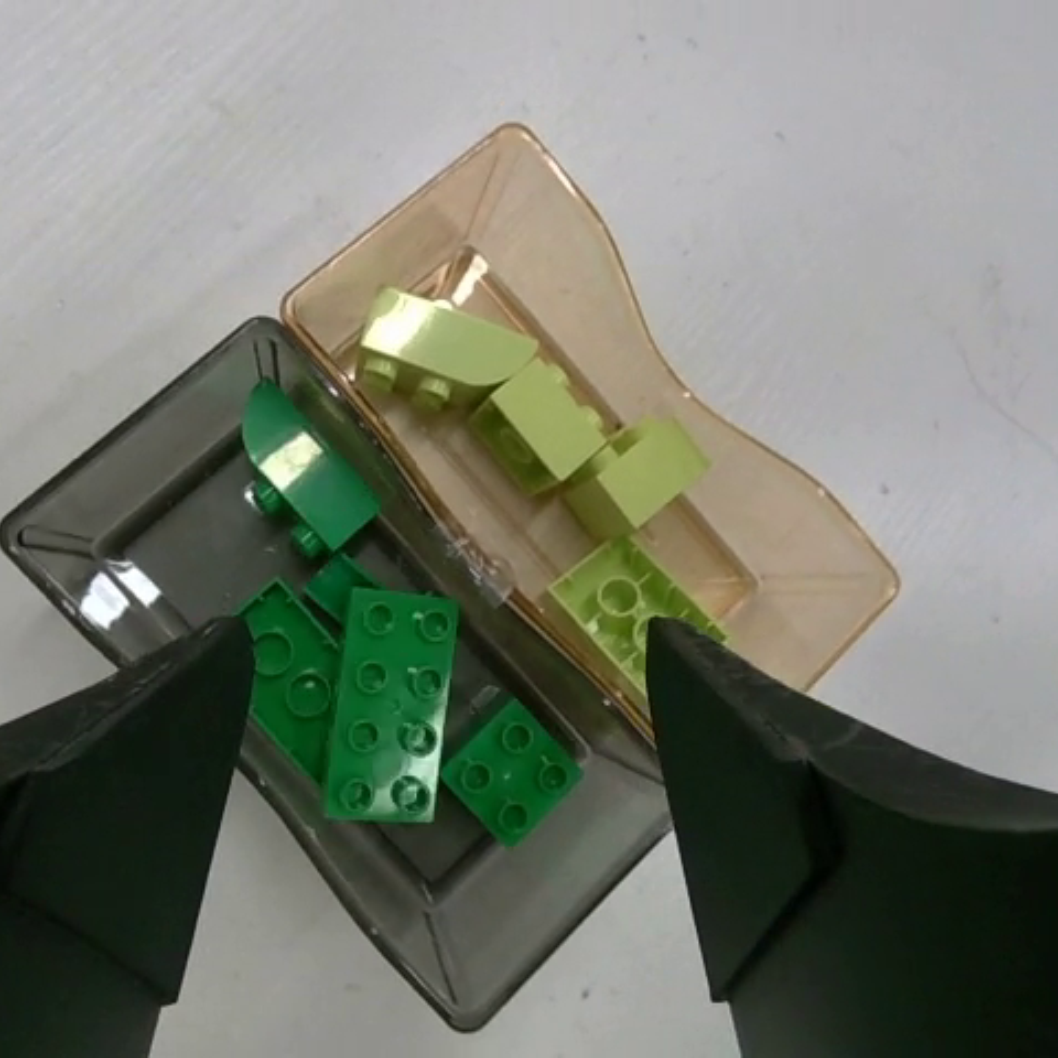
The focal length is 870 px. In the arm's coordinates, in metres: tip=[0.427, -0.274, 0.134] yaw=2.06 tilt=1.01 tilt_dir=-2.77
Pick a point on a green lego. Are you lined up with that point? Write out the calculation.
Green lego: pixel (397, 651)
Spot straight below the gripper: (398, 636)
Offset right in the picture ≈ 0.000 m
Offset up in the picture ≈ -0.004 m
Picture right, in the arm's axes = (cos(yaw), sin(yaw)) = (cos(2.06), sin(2.06)) = (-0.470, 0.883)
Picture up, in the arm's axes = (-sin(yaw), cos(yaw)) = (-0.883, -0.470)
Move = offset right × picture right + offset up × picture up = 0.000 × (-0.470, 0.883) + (-0.004) × (-0.883, -0.470) = (0.004, 0.002) m
New position = tip + move = (0.427, -0.274) + (0.004, 0.002) = (0.431, -0.272) m
Distance to move = √(0.004² + 0.002²) = 0.004 m
Lined up (within 0.02 m)? 0.004 < 0.02, so yes
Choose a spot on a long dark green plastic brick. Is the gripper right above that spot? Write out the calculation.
Long dark green plastic brick: pixel (296, 651)
Spot straight below the gripper: (398, 636)
Offset right in the picture ≈ -0.028 m
Offset up in the picture ≈ -0.003 m
Picture right, in the arm's axes = (cos(yaw), sin(yaw)) = (cos(2.06), sin(2.06)) = (-0.470, 0.883)
Picture up, in the arm's axes = (-sin(yaw), cos(yaw)) = (-0.883, -0.470)
Move = offset right × picture right + offset up × picture up = -0.028 × (-0.470, 0.883) + (-0.003) × (-0.883, -0.470) = (0.016, -0.023) m
New position = tip + move = (0.427, -0.274) + (0.016, -0.023) = (0.443, -0.297) m
Distance to move = √(0.016² + (-0.023)²) = 0.028 m
Lined up (within 0.02 m)? 0.028 ≥ 0.02, so no
